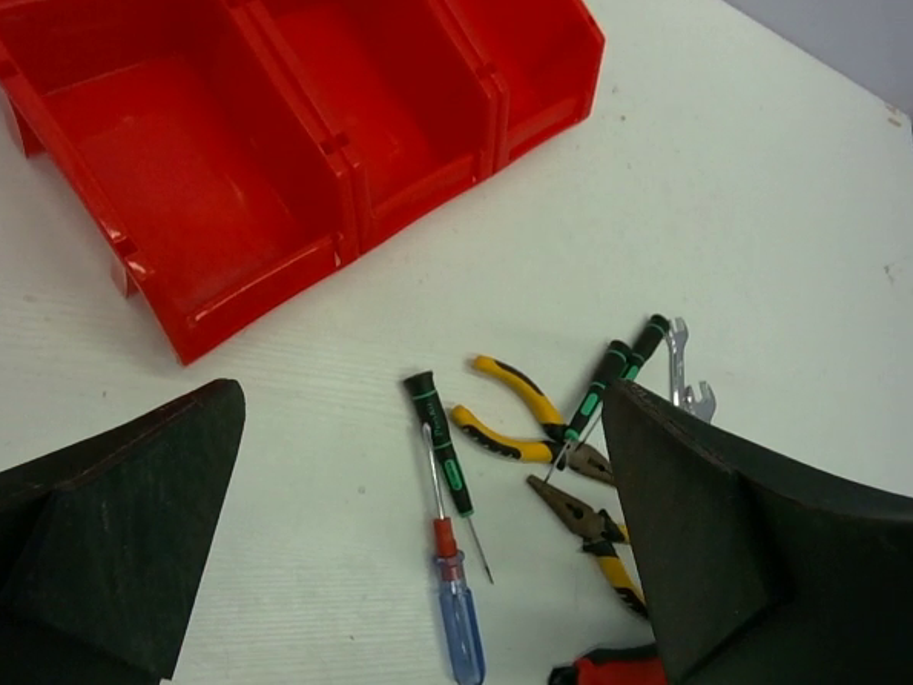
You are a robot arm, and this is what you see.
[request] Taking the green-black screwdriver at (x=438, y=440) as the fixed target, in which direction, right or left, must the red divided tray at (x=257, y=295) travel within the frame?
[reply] right
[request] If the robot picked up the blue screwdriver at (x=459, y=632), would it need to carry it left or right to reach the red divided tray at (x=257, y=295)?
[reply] left
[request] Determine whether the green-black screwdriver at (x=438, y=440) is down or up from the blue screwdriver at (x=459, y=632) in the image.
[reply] up
